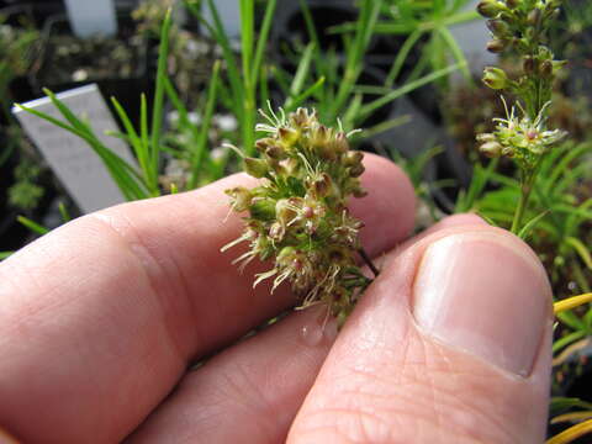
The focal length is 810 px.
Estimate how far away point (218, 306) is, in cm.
13.2
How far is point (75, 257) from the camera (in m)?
0.114
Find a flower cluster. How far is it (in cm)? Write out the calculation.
Location: (304, 210)
Edges: (281, 111), (341, 321)
Size in pixels = sqrt((341 - 281)^2 + (321 - 111)^2) = 218 px
Actual size ≈ 2.9 cm
Depth = focal length * actual size / size in pixels = 810 * 2.9 / 218 = 10.8 cm
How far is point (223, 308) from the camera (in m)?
0.133
